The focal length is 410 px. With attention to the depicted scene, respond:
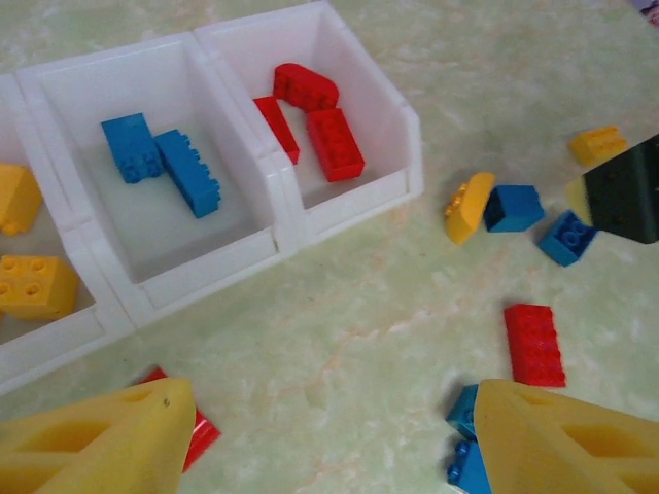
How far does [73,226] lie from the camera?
228mm

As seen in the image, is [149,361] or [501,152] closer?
[149,361]

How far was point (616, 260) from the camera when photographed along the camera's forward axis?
0.38 meters

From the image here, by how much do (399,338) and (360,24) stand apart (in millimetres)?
357

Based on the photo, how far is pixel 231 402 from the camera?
276 mm

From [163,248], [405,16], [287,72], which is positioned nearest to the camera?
[163,248]

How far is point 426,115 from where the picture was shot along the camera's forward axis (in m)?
0.42

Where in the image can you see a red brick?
(197, 433)

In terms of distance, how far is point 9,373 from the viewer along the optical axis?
23.0cm

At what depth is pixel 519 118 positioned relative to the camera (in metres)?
0.44

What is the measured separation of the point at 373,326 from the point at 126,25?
378mm

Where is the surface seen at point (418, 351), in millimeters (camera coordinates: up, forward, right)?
(-81, 314, 69)

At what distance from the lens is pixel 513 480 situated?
0.246ft

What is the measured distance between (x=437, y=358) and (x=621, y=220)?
6.16 inches

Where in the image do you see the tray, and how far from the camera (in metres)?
(350, 201), 0.309 metres

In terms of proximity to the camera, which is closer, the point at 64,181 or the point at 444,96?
the point at 64,181

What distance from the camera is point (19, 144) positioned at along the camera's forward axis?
29.4 cm

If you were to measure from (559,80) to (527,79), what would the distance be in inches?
1.77

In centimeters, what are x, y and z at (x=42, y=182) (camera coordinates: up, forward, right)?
(3.8, 23.5, -16.9)
